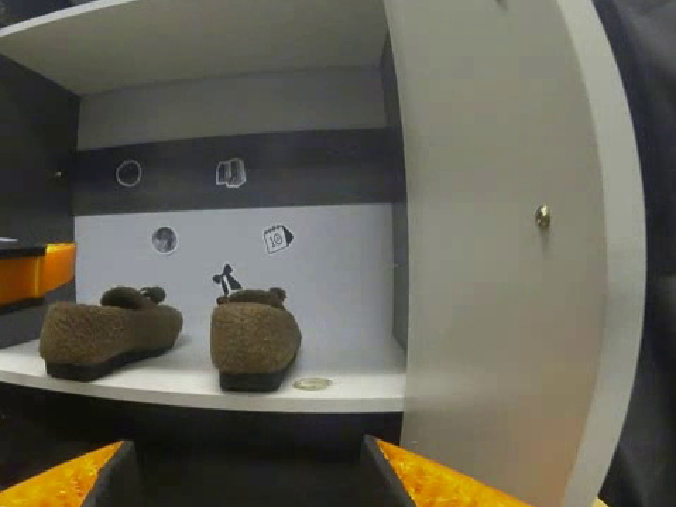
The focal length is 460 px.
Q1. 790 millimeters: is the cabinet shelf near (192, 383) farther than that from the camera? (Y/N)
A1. N

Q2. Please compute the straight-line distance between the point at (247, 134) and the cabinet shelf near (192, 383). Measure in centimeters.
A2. 44.2 centimeters

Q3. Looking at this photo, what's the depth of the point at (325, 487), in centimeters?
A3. 49.8 centimeters

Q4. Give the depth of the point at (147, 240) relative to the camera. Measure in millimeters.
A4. 677 millimeters

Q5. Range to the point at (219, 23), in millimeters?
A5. 489 millimeters

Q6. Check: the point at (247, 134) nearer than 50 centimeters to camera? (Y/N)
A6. N

